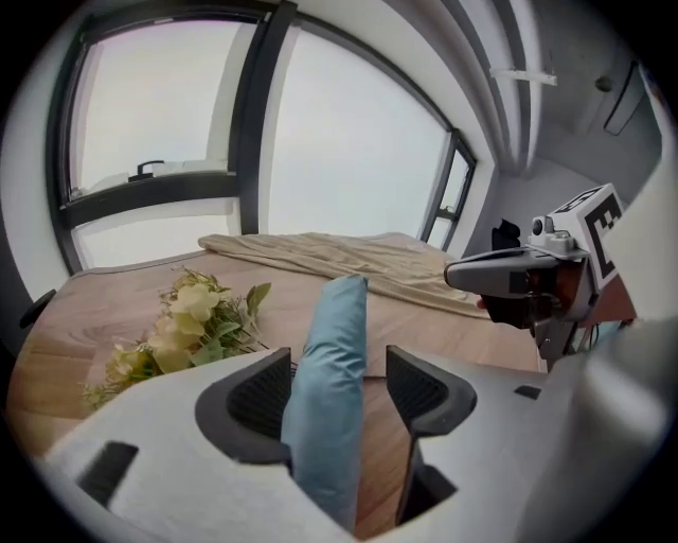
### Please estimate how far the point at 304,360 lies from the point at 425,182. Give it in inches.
Taking depth into account, the point at 304,360 and the point at 425,182 are 67.9 in apart.

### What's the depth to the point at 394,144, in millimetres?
The estimated depth of the point at 394,144 from the camera is 912 mm.

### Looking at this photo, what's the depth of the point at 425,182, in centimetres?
In camera coordinates, the point at 425,182 has a depth of 131.2 cm.

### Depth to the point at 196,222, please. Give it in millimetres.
The point at 196,222 appears at a camera distance of 536 mm.

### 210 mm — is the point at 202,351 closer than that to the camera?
yep

